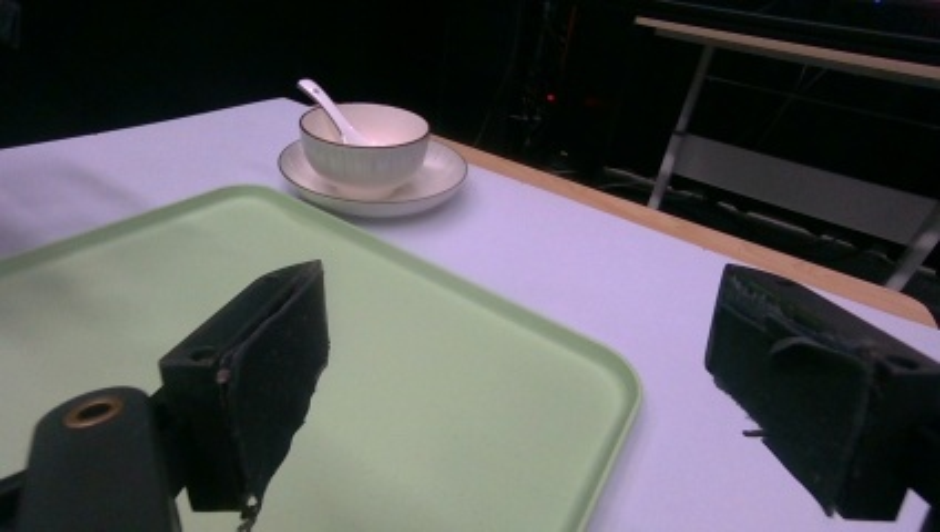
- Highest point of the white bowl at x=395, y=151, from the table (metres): 0.071
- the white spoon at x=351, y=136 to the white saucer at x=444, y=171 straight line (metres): 0.095
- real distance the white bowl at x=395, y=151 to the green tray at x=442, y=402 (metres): 0.217
